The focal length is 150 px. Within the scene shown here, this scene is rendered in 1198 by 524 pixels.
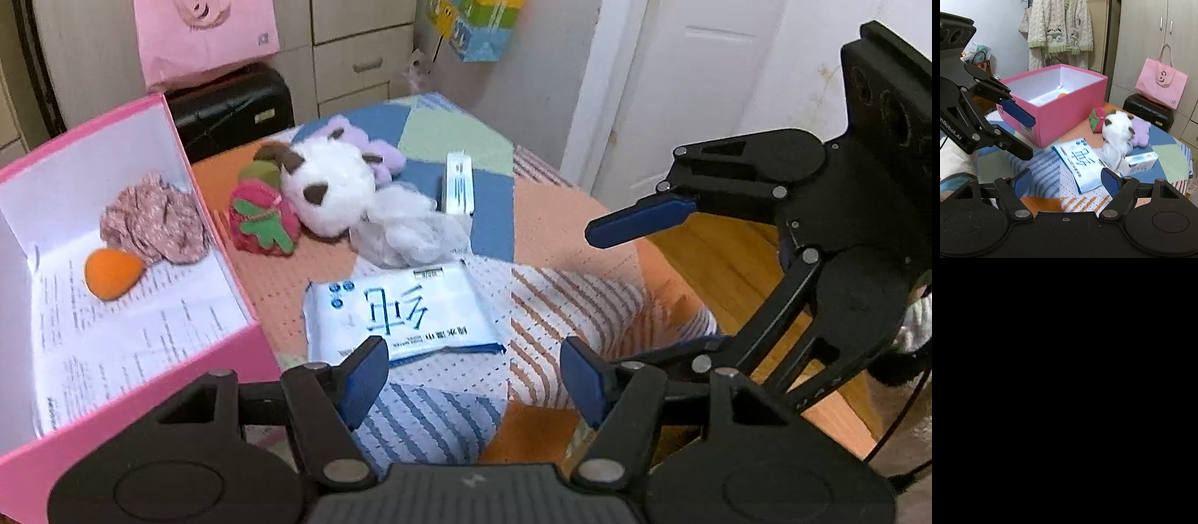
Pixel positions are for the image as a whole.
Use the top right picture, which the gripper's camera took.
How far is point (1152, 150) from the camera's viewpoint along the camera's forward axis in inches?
13.67

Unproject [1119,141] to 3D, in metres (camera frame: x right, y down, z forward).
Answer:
(0.101, 0.025, 0.286)

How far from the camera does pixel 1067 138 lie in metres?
0.368

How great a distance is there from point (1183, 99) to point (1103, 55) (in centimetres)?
78.0

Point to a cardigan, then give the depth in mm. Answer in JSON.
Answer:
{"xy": [1060, 30], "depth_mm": 933}

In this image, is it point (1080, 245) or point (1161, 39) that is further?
point (1161, 39)

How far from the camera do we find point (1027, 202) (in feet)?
0.749

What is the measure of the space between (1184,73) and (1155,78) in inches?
9.51

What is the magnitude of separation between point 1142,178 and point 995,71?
164.1cm

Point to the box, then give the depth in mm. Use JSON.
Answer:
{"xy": [1068, 111], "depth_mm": 349}

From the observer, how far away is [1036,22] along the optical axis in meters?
0.828

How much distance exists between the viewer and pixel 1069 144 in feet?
1.050

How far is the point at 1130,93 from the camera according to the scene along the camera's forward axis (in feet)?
3.620

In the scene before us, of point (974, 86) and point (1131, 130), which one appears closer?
point (974, 86)

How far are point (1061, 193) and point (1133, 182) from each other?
18.5 cm

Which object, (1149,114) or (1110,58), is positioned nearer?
(1149,114)

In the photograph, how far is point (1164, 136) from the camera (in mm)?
401

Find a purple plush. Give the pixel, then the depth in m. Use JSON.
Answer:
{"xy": [1140, 132], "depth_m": 0.352}

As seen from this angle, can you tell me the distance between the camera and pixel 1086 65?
1344mm

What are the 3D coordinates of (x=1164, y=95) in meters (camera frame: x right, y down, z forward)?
(0.618, -0.223, 0.794)

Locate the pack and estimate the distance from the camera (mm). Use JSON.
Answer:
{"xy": [1080, 159], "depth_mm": 291}
